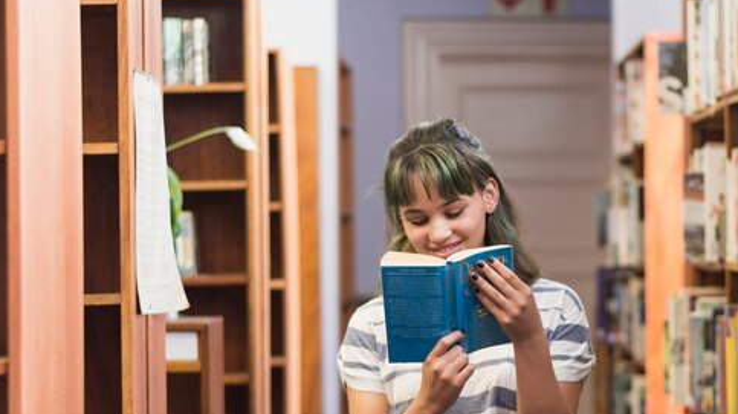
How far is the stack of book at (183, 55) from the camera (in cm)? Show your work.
Edges: (185, 18), (185, 84)
Real size ≈ 21.5 cm
Size in the image = 84 − 18 = 66 px
Focal length ≈ 1590 px
Distance = focal length × real size ÷ size in the image = 1590 × 21.5 ÷ 66 = 518.0 cm
